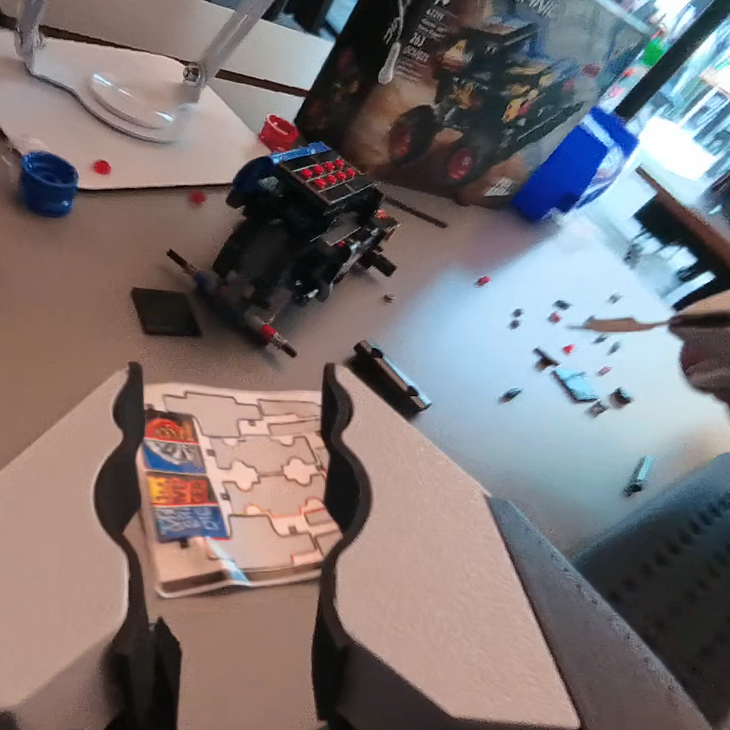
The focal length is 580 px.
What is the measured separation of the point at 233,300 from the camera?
12.81 inches

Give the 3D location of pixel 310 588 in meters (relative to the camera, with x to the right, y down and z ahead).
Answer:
(-0.024, 0.099, 0.247)

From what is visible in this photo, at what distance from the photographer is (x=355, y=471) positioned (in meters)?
0.099

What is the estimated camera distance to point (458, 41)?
1.747 ft

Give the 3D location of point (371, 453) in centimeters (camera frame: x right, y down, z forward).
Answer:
(0.0, 1.6, 10.3)

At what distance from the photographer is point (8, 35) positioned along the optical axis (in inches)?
15.86

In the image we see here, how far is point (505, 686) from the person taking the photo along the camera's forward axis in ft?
0.217

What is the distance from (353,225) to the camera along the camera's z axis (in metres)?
0.366

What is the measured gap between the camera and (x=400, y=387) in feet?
1.211

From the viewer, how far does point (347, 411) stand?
116 mm

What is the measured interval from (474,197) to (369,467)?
0.641m

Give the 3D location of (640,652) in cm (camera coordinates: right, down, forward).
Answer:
(3.1, 3.5, 7.4)

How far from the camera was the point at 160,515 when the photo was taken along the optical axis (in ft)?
0.739
